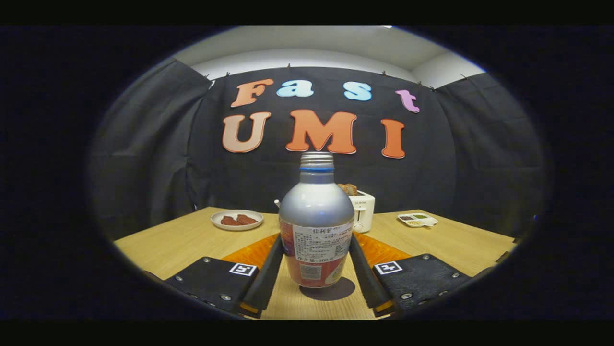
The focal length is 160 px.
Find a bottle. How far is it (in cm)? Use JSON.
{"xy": [315, 226], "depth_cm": 10.5}
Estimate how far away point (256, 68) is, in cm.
83.9
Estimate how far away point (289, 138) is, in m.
0.83
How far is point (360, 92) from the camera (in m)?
0.78
